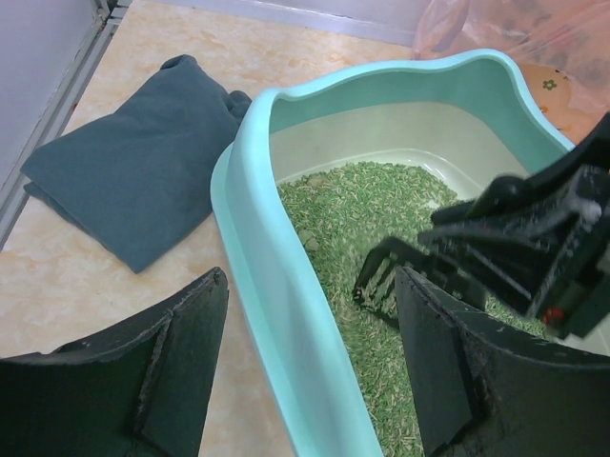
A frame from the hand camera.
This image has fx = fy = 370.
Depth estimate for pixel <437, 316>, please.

Pixel <437, 316> sits about 9.9 centimetres away.

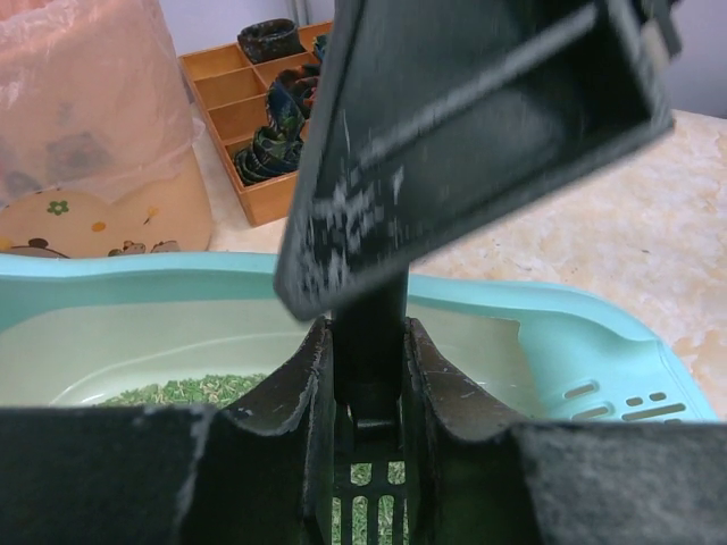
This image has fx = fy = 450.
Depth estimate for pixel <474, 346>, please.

Pixel <474, 346> sits about 32.2 centimetres away.

